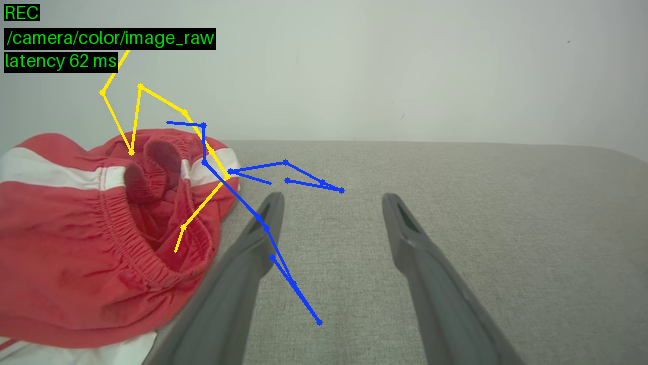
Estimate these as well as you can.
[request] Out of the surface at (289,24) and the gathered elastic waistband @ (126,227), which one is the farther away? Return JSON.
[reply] {"estimate": "surface at (289,24)"}
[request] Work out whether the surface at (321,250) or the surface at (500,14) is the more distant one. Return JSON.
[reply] {"estimate": "surface at (500,14)"}
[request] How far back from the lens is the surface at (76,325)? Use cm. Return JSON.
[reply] {"estimate_cm": 14.2}
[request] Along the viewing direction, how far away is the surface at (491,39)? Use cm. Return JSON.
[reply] {"estimate_cm": 55.7}
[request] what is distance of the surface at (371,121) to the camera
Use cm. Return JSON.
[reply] {"estimate_cm": 64.9}
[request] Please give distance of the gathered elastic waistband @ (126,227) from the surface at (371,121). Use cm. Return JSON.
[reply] {"estimate_cm": 58.9}
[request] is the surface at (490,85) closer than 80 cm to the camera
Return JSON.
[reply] {"estimate": true}
